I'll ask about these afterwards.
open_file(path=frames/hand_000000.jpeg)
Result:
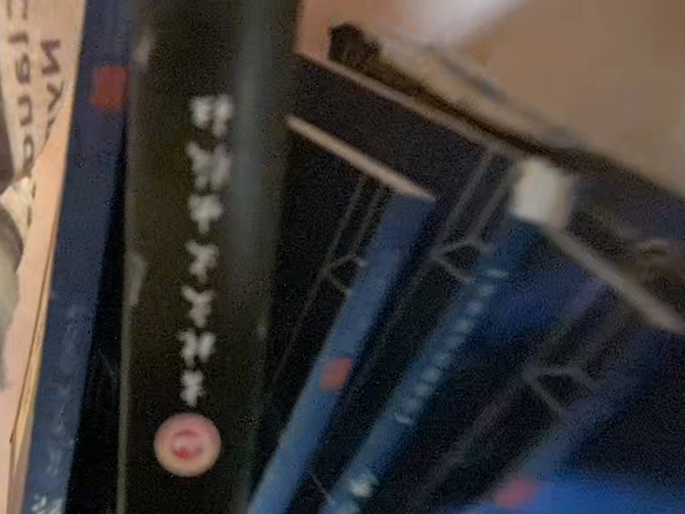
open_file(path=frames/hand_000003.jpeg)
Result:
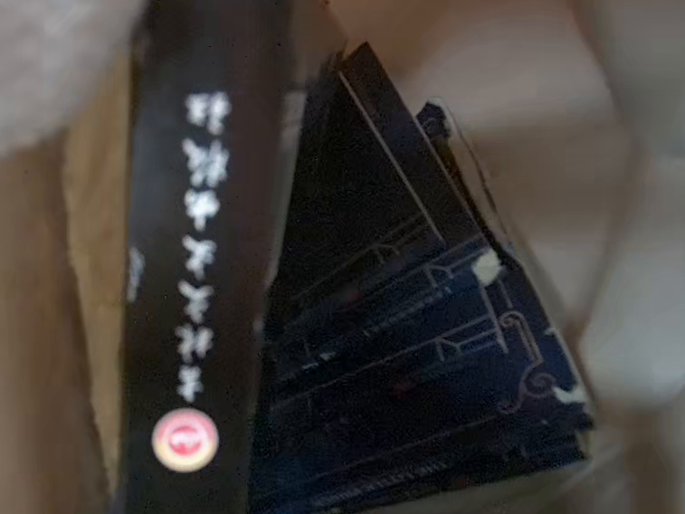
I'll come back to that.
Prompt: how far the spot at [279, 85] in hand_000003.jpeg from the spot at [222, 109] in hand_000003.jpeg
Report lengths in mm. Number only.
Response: 5

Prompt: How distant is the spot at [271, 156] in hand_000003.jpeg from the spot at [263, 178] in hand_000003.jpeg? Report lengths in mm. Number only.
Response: 2

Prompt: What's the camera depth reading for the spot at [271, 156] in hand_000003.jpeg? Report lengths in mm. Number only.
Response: 55

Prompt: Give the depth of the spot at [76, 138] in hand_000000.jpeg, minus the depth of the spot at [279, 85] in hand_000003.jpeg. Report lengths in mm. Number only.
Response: 24

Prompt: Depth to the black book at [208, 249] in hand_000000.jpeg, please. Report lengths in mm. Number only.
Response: 59

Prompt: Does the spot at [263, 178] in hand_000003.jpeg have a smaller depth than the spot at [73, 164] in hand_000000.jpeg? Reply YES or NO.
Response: YES

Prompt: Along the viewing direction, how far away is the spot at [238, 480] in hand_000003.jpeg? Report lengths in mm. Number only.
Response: 60

